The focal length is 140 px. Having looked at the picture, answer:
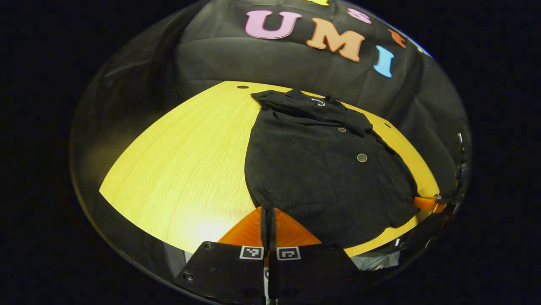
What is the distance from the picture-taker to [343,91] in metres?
0.656

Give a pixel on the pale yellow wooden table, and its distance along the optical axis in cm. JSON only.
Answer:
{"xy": [186, 161], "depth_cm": 16.9}

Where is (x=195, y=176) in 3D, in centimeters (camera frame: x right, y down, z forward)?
(-9.9, 3.4, 15.6)

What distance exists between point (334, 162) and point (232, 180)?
17.4 cm

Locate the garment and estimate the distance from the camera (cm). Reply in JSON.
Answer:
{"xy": [321, 169], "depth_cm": 20.0}

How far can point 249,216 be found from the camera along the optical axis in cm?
11.4

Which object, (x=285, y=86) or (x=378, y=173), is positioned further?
(x=285, y=86)

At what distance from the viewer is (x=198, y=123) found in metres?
0.246

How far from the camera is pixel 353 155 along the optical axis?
0.241 meters

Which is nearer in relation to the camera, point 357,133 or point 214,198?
point 214,198

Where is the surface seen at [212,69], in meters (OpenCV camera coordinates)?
(-0.343, -0.564, 0.585)

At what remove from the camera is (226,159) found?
7.44 inches

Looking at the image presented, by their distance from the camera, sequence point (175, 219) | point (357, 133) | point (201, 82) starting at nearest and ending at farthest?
point (175, 219) → point (357, 133) → point (201, 82)

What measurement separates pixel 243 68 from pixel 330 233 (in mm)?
838

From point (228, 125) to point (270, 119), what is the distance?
0.294 feet

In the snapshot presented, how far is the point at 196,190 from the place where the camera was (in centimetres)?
14.1

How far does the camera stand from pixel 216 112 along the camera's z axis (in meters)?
0.298

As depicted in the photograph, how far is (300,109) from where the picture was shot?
0.303 metres

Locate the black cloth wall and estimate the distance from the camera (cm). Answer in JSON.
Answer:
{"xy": [296, 63], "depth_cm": 57.2}

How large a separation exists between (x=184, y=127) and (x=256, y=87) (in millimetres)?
434
